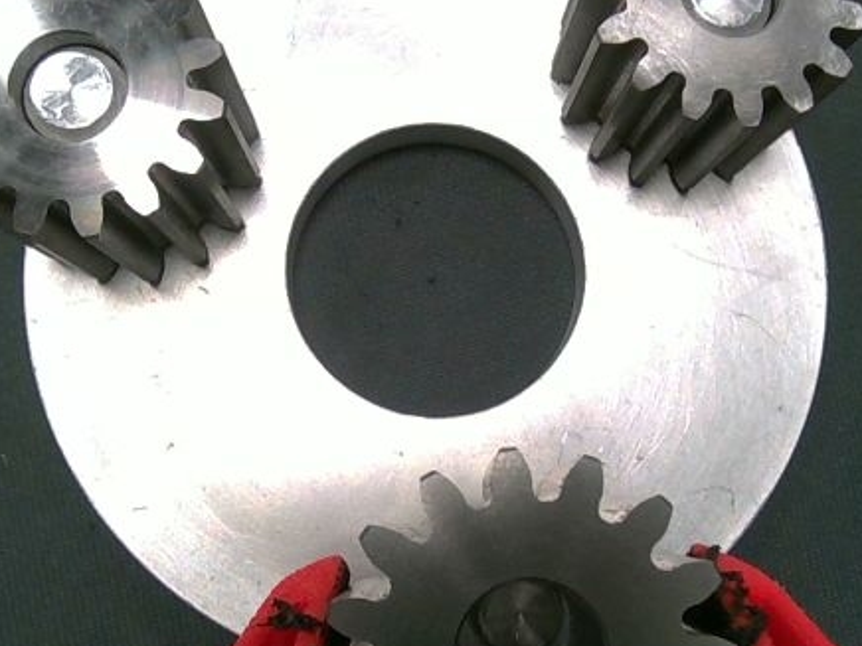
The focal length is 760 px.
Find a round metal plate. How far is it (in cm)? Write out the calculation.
Pixel: (226, 455)
Edges: (29, 313), (807, 181)
Apparent size = √((807 - 29)² + (313 - 181)²) = 789 px
Actual size ≈ 13.3 cm
Depth = focal length · actual size / apparent size = 760 · 13.3 / 789 = 12.8 cm
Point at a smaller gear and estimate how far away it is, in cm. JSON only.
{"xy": [97, 133], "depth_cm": 10.1}
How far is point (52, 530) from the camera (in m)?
0.126
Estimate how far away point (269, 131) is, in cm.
12.7
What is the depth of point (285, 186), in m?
0.127
